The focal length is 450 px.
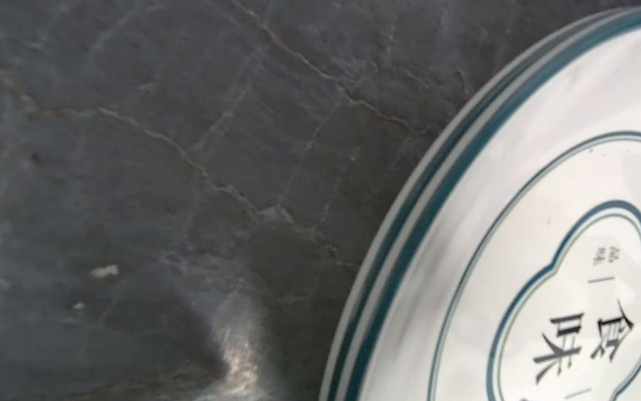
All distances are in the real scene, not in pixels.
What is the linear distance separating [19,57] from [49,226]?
2.8cm

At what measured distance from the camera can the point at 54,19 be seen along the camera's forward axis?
0.082 meters

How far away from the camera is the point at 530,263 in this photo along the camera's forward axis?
0.402ft

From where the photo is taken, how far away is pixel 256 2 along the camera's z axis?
92mm

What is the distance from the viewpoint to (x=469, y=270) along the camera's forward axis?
11.2 cm

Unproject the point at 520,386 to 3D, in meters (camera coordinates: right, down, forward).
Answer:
(0.062, 0.053, 0.134)

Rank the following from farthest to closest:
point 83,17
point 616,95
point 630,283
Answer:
point 630,283
point 616,95
point 83,17

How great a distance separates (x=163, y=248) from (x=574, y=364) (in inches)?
5.23

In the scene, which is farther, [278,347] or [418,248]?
[278,347]

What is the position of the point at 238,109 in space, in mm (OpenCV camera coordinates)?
(-17, -18, 97)

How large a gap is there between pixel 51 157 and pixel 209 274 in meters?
0.037

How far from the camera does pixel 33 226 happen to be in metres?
0.090

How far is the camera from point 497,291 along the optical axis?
12.0 cm

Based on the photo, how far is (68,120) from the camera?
87mm

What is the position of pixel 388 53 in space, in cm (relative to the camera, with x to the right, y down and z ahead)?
(1.7, -3.4, 10.5)

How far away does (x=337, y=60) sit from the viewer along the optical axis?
10.1 cm

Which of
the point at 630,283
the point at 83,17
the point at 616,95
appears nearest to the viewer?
the point at 83,17

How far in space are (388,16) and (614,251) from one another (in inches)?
4.12

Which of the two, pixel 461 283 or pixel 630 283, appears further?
pixel 630 283

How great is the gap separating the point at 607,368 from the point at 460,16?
12.9 centimetres

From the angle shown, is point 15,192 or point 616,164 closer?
point 15,192

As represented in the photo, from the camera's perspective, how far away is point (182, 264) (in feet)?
0.333
